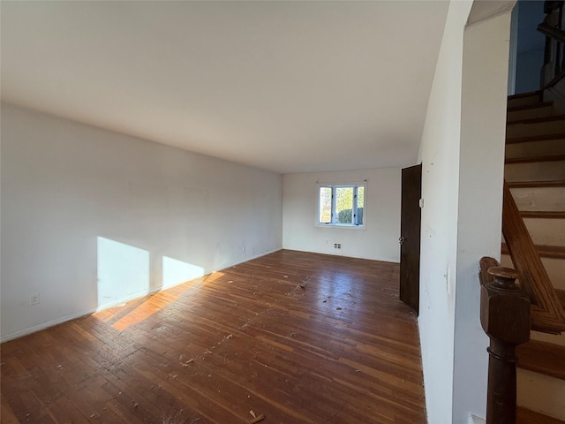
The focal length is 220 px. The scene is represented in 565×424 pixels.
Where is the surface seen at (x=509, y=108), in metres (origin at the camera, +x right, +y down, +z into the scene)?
(2.41, -1.10, 2.33)

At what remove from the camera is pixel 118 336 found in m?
2.38

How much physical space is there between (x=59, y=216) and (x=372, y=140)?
4.13 m

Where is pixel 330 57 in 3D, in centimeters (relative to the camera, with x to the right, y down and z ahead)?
(32, -101, 144)

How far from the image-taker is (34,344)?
2213mm

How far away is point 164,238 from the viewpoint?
364 centimetres

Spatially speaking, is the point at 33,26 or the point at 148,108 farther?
the point at 148,108

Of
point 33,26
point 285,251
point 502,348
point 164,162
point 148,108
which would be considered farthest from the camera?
point 285,251

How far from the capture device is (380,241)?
5551 millimetres

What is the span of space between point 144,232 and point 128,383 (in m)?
2.11

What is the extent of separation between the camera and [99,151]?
9.41 ft

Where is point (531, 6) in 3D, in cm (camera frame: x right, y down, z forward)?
(378, -312, 333)

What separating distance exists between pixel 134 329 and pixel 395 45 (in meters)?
3.53

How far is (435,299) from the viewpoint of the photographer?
4.39ft

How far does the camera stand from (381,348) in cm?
220

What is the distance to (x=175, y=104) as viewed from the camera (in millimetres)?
2111

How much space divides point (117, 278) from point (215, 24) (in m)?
3.32

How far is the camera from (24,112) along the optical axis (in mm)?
2305

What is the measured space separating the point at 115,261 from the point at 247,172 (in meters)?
3.30

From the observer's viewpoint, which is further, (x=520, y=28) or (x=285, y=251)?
(x=285, y=251)

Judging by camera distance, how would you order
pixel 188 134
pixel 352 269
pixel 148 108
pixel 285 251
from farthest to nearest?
pixel 285 251, pixel 352 269, pixel 188 134, pixel 148 108

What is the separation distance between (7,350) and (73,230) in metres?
1.24

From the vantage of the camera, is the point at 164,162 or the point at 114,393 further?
the point at 164,162
